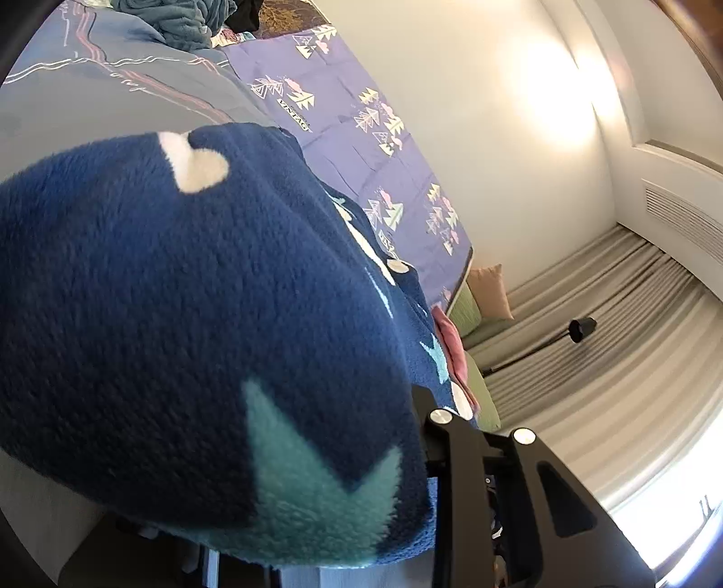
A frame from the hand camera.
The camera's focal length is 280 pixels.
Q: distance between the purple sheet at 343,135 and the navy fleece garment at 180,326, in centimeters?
About 109.2 centimeters.

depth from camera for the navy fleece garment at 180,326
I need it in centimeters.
Its depth is about 4.6 centimeters.

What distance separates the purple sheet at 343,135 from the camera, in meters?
0.946 meters from the camera.

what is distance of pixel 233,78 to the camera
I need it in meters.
Maybe 0.487 meters.

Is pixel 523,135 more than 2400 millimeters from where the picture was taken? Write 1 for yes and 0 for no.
0

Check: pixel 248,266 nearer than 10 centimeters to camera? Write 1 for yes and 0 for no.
1

